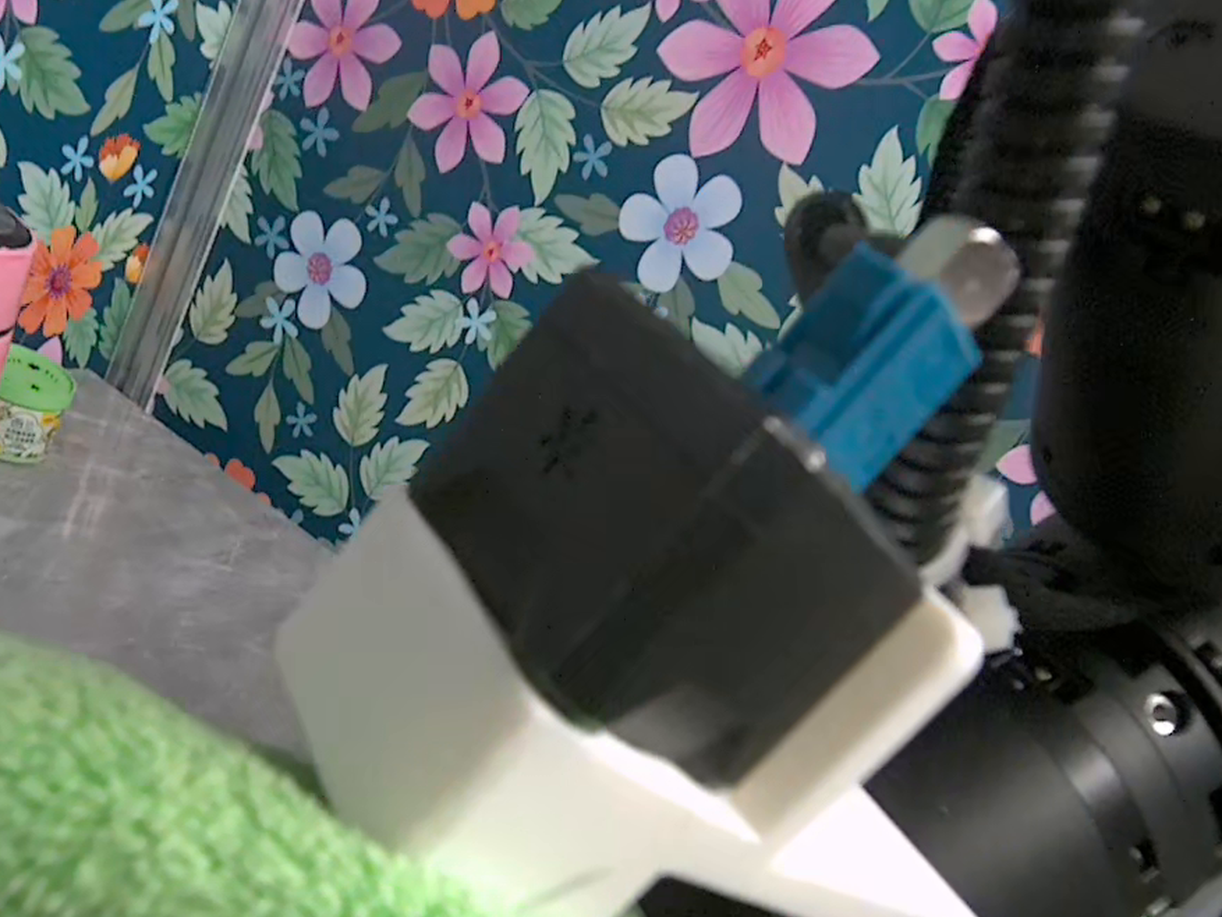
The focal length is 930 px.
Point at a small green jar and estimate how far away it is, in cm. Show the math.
Pixel: (29, 409)
Edge pixels: (12, 462), (46, 359)
Apparent span = sqrt((46 - 12)^2 + (462 - 359)^2) = 108 px
Actual span: about 6.7 cm
Depth = focal length * actual span / apparent span = 930 * 6.7 / 108 = 57.7 cm
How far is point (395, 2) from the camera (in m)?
0.72
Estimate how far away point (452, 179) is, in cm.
72.9
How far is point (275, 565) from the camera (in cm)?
67.4
